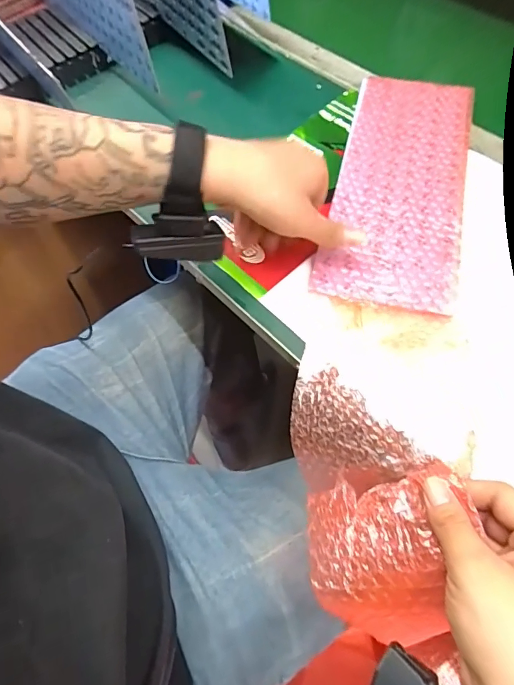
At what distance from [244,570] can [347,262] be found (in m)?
0.290

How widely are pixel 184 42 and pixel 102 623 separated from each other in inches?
25.11

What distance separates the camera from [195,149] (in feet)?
0.942

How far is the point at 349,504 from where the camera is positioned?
0.967ft

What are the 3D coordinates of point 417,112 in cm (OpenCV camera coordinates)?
(18.1, -25.9, 46.7)

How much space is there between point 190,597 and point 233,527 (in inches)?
2.72

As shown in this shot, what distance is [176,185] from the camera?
29.4cm

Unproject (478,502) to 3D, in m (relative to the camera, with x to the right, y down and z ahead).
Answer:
(0.137, 0.099, 0.257)

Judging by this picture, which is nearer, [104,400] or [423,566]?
[423,566]

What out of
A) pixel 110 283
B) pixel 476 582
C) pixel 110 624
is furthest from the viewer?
pixel 110 283

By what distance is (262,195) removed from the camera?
30.8cm

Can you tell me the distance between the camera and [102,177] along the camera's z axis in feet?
0.935

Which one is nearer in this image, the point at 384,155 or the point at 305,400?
the point at 305,400

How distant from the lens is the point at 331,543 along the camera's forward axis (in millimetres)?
291

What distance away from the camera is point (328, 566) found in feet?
0.936

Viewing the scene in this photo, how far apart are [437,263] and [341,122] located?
0.737ft

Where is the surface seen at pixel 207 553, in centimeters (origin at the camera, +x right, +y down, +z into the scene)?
(-4.5, 19.1, 37.6)

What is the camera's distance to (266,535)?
1.309 ft

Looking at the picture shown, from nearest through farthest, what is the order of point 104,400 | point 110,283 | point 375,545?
point 375,545
point 104,400
point 110,283

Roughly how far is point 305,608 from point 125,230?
818mm

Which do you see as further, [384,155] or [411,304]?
[384,155]

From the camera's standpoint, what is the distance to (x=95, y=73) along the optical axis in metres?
0.547

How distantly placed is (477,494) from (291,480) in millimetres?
245
